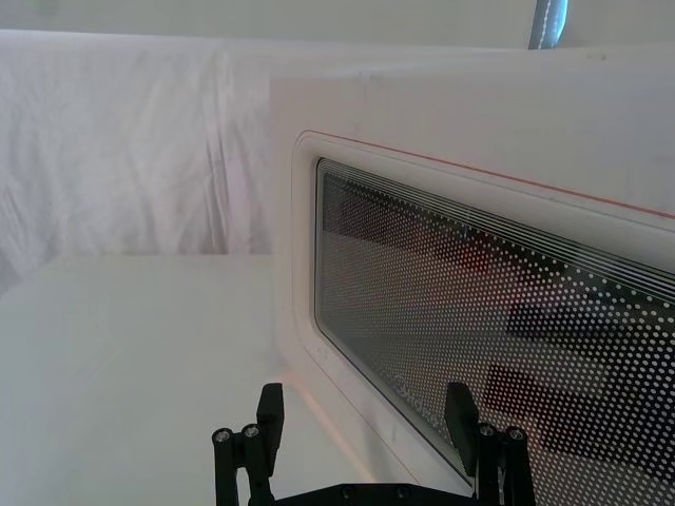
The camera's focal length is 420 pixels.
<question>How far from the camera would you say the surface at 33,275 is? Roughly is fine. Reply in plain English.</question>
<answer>Roughly 21 inches from the viewpoint.</answer>
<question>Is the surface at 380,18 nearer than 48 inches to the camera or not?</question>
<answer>yes</answer>
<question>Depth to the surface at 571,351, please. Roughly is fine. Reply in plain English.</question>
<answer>6 inches or so.</answer>
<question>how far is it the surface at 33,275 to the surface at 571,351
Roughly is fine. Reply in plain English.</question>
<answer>Just about 25 inches.</answer>
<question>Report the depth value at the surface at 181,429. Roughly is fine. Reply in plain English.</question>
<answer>It's about 12 inches away.</answer>
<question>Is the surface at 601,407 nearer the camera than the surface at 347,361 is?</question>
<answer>yes</answer>
